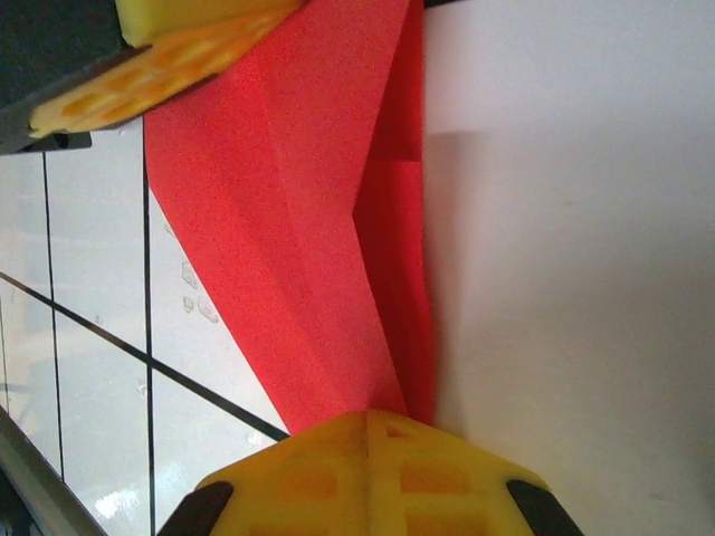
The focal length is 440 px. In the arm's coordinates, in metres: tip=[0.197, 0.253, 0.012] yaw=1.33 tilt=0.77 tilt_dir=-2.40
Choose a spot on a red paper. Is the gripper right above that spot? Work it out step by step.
Red paper: pixel (264, 159)
Going straight down, the gripper lands at: (377, 429)
Error right in the image ≈ -0.026 m
Error up in the image ≈ 0.061 m
Image right, in the arm's axes = (cos(yaw), sin(yaw)) = (cos(1.33), sin(1.33)) = (0.238, 0.971)
Image up, in the arm's axes = (-sin(yaw), cos(yaw)) = (-0.971, 0.238)
Move = error right · image right + error up · image up = -0.026 · (0.238, 0.971) + 0.061 · (-0.971, 0.238) = (-0.065, -0.011) m
Target = tip + move = (0.197, 0.253) + (-0.065, -0.011) = (0.132, 0.242) m
Distance to move = √((-0.065)² + (-0.011)²) = 0.066 m
Lined up (within 0.02 m)? 0.066 ≥ 0.02, so no
